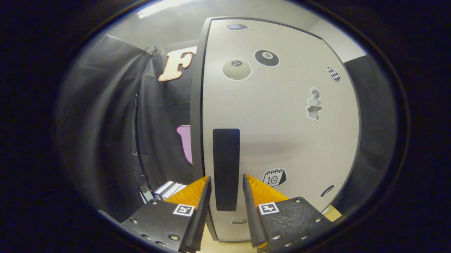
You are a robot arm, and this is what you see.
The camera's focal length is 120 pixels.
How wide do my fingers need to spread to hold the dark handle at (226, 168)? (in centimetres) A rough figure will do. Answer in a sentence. The dark handle at (226, 168) measures 3 centimetres across.
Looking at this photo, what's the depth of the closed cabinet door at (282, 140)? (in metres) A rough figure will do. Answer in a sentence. From the viewpoint of this photo, the closed cabinet door at (282, 140) is 0.15 metres away.
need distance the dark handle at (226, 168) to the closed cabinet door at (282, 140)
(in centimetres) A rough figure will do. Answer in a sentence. The dark handle at (226, 168) and the closed cabinet door at (282, 140) sit about 9 centimetres from each other.
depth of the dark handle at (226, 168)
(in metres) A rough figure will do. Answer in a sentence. The estimated depth of the dark handle at (226, 168) from the camera is 0.15 metres.
